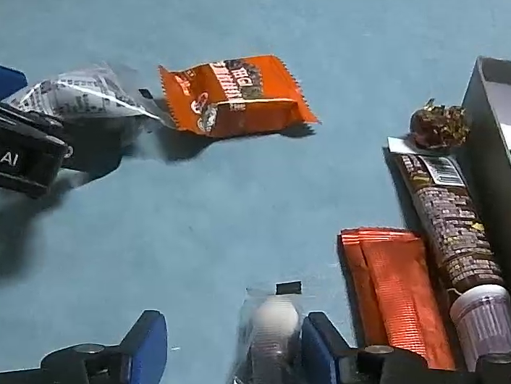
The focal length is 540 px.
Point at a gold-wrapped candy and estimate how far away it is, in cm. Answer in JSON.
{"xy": [439, 124], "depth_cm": 23.7}
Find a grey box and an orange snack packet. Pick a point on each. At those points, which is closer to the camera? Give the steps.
Grey box: at (508, 172), depth ≈ 18.3 cm
Orange snack packet: at (233, 96), depth ≈ 24.6 cm
Comparison: 18.3 < 24.6
Answer: grey box
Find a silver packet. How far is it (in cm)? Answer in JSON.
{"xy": [81, 96], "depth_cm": 22.4}
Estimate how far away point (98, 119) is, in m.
0.229
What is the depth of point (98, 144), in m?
0.252
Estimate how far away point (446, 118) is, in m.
0.236
